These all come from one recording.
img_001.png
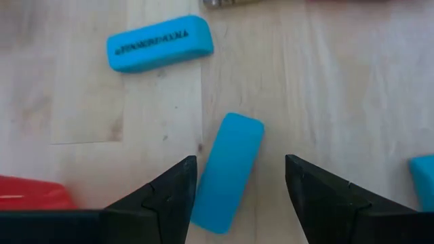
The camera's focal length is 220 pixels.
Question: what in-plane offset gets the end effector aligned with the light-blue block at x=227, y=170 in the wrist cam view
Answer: left 0.6 centimeters; down 0.4 centimeters

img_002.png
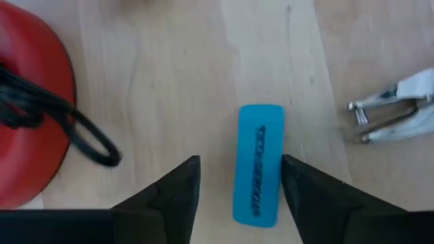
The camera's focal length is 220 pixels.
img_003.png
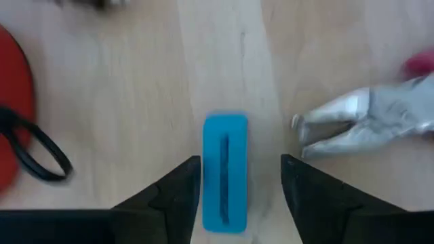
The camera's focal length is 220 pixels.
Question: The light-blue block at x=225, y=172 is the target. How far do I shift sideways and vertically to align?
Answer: left 0.7 centimeters; down 0.6 centimeters

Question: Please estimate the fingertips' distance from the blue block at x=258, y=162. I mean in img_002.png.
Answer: 1.0 centimeters

